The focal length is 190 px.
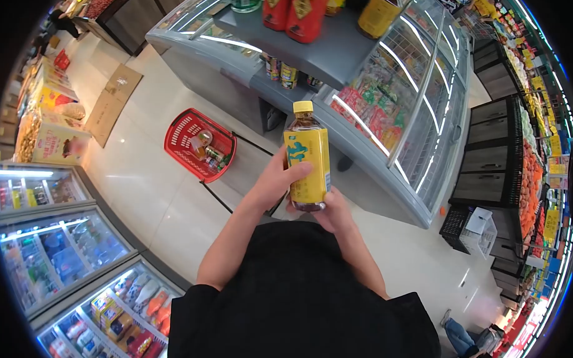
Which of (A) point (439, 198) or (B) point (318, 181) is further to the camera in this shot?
(A) point (439, 198)

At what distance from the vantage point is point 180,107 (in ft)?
4.794

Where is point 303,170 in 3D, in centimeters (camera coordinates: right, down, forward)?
(2.3, -1.3, 27.0)

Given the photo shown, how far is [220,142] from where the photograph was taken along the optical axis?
1376 mm

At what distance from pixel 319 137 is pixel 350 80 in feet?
0.542

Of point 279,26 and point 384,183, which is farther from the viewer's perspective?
point 384,183

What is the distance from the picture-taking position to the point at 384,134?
3.859 ft

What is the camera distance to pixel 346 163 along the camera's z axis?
131.2 cm

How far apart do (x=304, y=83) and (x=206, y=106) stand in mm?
1182

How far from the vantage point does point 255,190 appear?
0.308 metres

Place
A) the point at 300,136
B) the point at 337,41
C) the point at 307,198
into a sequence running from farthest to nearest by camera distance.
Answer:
the point at 337,41
the point at 307,198
the point at 300,136

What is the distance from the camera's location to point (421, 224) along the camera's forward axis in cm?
71.2

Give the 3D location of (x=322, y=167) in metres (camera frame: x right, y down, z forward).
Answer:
(0.054, -0.018, 0.284)

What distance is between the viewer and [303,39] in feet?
0.995

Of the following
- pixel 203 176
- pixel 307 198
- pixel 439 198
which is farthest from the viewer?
pixel 203 176

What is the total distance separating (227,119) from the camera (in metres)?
1.263

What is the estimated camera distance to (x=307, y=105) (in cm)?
27.9

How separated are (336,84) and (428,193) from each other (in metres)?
0.758

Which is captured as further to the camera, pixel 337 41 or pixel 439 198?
pixel 439 198

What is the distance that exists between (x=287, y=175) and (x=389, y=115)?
52.57 inches

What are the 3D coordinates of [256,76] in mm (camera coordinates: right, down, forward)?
(-101, -338, 568)

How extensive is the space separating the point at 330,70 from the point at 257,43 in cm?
19.1

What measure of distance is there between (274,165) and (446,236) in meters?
2.193
